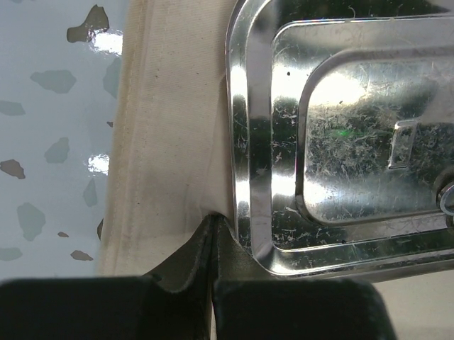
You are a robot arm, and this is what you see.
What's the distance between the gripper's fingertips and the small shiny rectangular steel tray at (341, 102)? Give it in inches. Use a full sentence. The distance from the fingertips to the small shiny rectangular steel tray at (341, 102) is 3.4 in.
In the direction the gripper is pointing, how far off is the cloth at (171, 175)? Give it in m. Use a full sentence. The fingertips would come level with the cloth at (171, 175) after a forward move of 0.009 m.
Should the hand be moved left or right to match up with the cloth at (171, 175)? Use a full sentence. From the hand's current position, the cloth at (171, 175) is to the left.
